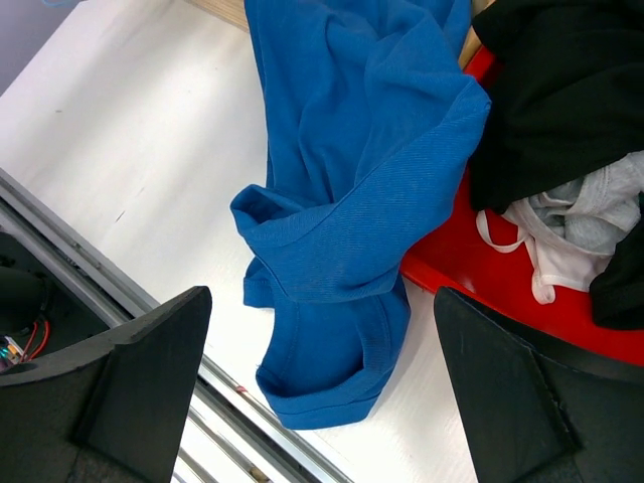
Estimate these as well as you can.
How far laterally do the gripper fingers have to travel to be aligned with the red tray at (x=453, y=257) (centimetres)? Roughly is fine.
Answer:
The lateral move that lines the hand up with the red tray at (x=453, y=257) is 11 cm to the right.
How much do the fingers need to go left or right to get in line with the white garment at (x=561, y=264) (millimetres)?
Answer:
The horizontal offset in the image from the tool tip to the white garment at (x=561, y=264) is 178 mm to the right.
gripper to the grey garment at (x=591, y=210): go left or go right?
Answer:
The grey garment at (x=591, y=210) is positioned to the gripper's right.
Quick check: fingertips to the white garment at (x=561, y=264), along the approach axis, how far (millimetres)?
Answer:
The approach-axis offset between the TCP and the white garment at (x=561, y=264) is 96 mm.
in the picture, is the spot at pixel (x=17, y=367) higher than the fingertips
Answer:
No.
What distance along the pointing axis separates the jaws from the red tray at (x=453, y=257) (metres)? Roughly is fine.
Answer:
The axial distance from the jaws to the red tray at (x=453, y=257) is 0.12 m.
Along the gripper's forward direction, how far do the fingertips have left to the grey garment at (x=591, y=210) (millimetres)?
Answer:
Projected onto the approach axis, the distance from the fingertips to the grey garment at (x=591, y=210) comes to 94 mm.
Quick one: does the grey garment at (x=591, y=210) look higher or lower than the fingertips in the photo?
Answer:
The grey garment at (x=591, y=210) is higher in the photo.
